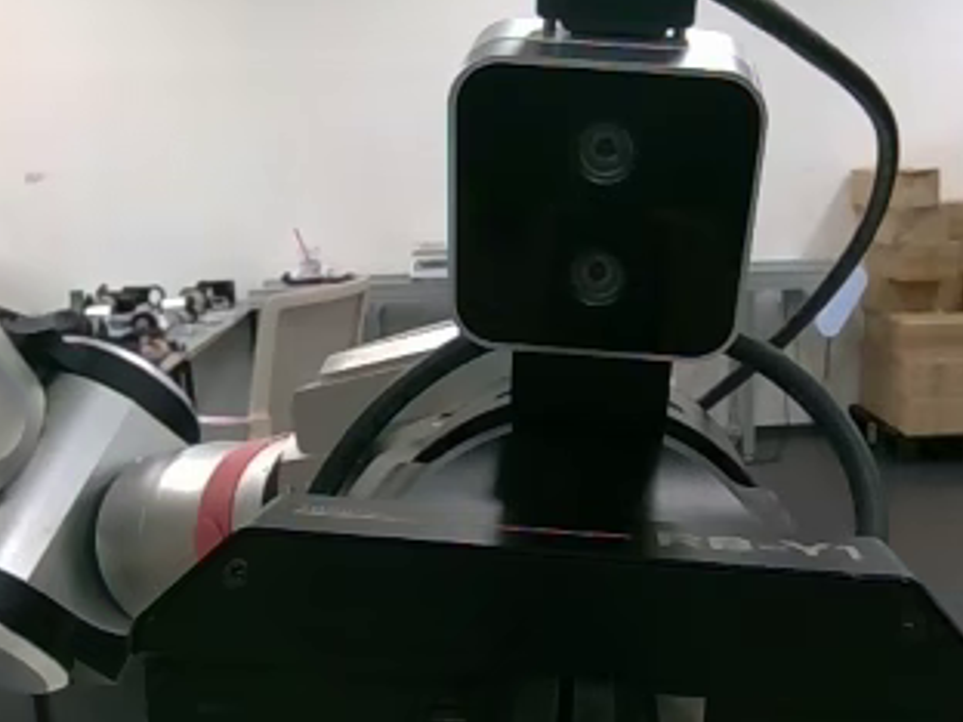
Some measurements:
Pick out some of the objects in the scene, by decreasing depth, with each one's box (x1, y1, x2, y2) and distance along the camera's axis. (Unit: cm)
- cardboard box: [861, 262, 951, 318], 504.5 cm
- cardboard box: [864, 241, 957, 287], 494.9 cm
- cardboard box: [849, 167, 941, 216], 491.9 cm
- cardboard box: [873, 207, 951, 247], 488.1 cm
- beige chair: [247, 278, 370, 438], 288.0 cm

